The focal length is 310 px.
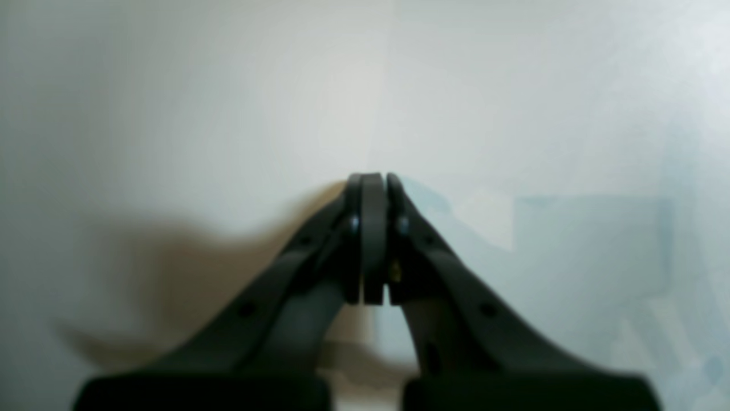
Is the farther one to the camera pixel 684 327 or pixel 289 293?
pixel 684 327

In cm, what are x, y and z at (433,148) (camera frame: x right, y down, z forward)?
(2.4, -2.3, 11.7)

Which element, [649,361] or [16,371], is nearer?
[649,361]

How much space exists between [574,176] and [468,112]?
0.138 feet

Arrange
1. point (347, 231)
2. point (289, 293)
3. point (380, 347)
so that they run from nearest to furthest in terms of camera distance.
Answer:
point (289, 293) → point (347, 231) → point (380, 347)

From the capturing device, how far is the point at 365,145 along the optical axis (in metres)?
0.12

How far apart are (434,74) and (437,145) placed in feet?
0.08

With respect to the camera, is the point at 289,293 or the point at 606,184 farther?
the point at 606,184

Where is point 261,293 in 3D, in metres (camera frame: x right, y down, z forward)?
(-0.023, 0.018, 0.066)

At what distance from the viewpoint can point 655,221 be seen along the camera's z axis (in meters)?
0.10

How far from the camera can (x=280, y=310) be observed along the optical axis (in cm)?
6.2

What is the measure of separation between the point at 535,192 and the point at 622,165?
0.088 feet

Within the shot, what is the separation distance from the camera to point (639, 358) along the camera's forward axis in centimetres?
10.7

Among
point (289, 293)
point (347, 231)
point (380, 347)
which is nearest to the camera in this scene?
point (289, 293)

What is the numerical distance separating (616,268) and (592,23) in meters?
0.08

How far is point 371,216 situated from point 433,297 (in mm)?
32

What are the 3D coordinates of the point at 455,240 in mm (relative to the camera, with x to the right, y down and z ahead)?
(33, 12, 120)

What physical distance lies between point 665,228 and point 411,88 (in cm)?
9.7

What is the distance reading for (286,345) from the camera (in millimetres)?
65

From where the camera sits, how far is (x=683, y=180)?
0.315 feet

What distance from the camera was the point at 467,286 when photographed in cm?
6.7

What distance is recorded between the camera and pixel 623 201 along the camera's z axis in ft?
0.33

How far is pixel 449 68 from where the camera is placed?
111mm
